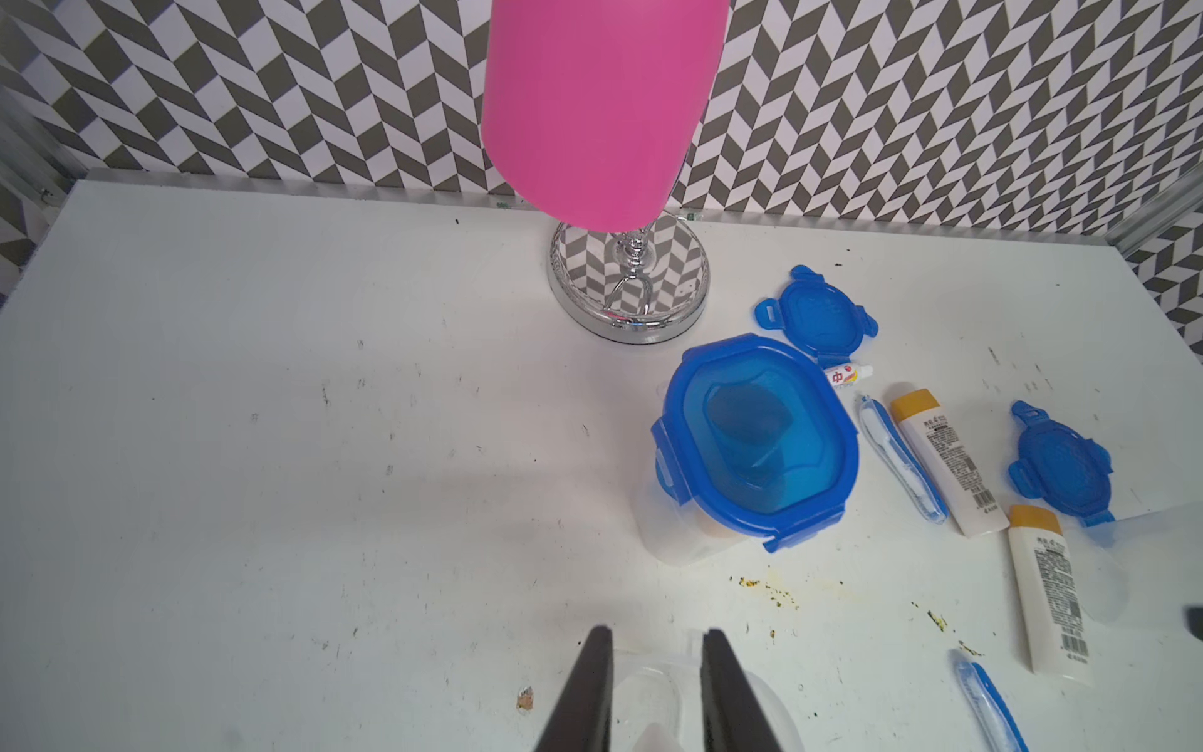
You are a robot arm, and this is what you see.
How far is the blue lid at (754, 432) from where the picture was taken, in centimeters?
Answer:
~18.3 cm.
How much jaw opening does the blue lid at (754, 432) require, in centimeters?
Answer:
~8.4 cm.
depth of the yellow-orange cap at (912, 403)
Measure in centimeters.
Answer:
~36.8 cm.
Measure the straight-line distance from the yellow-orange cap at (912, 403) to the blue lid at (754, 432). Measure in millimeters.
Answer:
~264 mm.
